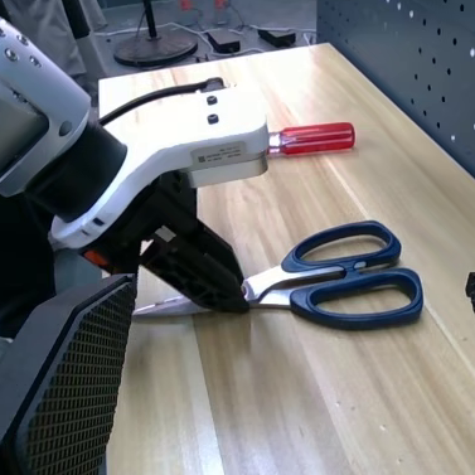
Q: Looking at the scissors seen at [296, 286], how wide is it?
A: about 4.0 inches
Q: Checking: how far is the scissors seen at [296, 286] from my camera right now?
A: about 12.4 inches
